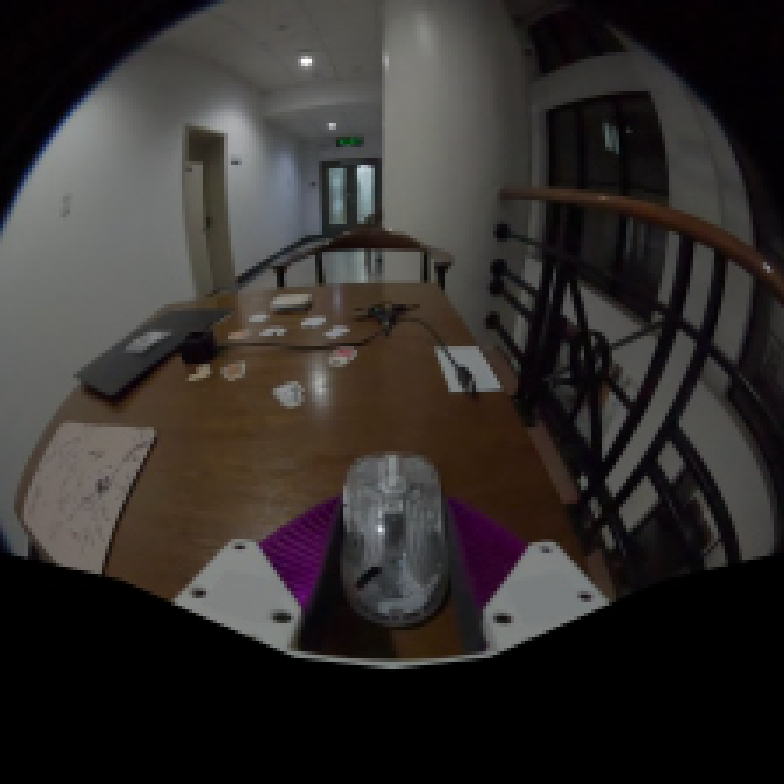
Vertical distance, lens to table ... 0.184 metres
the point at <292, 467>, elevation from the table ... 0.000 metres
